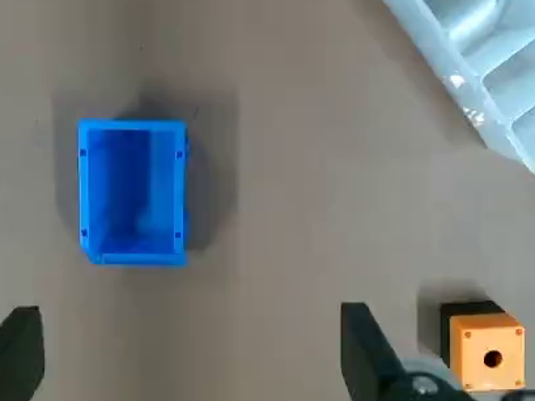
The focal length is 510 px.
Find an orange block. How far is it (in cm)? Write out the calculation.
Pixel: (483, 345)
Endpoints: (442, 349), (525, 344)
Size in pixels = sqrt((525 - 442)**2 + (349 - 344)**2) = 83 px
Actual size ~ 9.3 cm
Distance from the camera = focal length * actual size / size in pixels = 510 * 9.3 / 83 = 57.1 cm
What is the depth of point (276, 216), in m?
0.622
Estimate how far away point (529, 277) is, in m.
0.625
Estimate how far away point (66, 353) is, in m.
0.652
